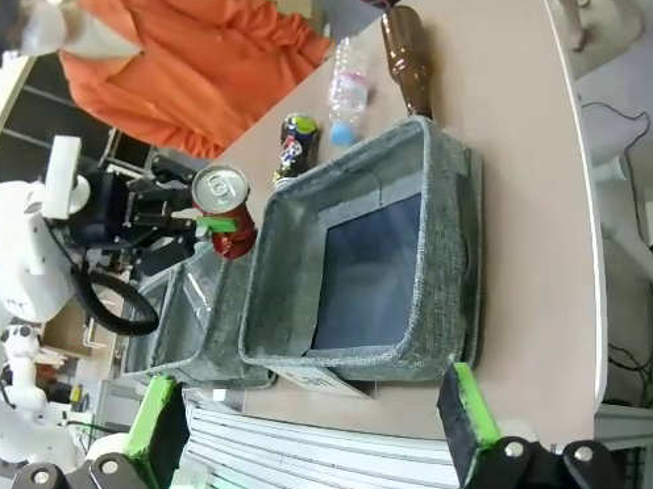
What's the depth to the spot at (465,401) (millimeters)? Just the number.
123
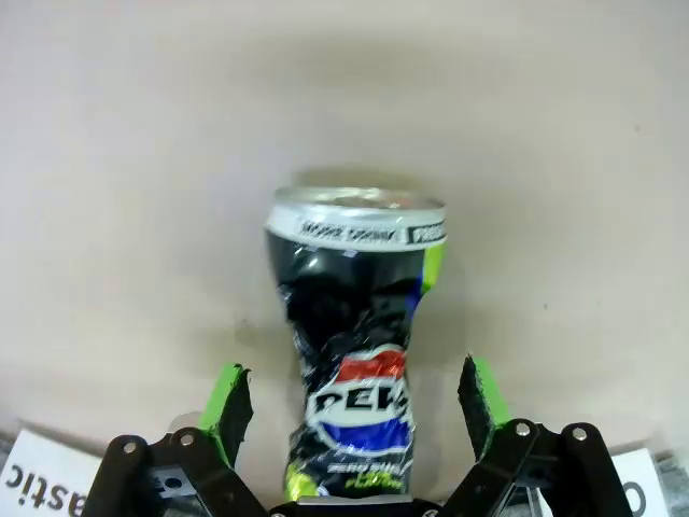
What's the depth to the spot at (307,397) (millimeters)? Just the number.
123
